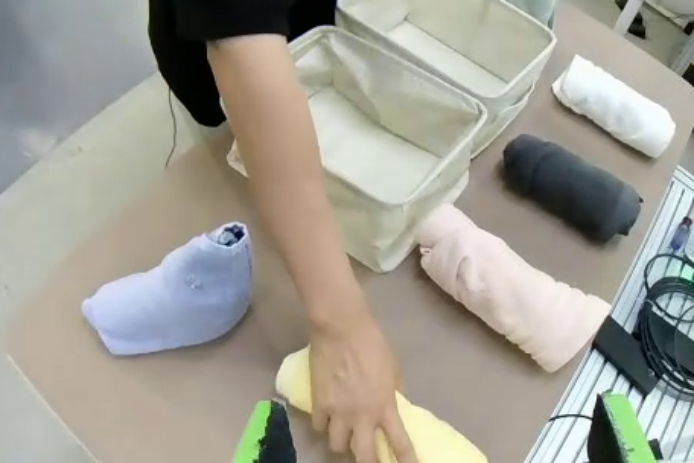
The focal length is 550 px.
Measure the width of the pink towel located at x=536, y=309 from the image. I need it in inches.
3.3 inches.
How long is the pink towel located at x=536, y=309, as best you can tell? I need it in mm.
239 millimeters.
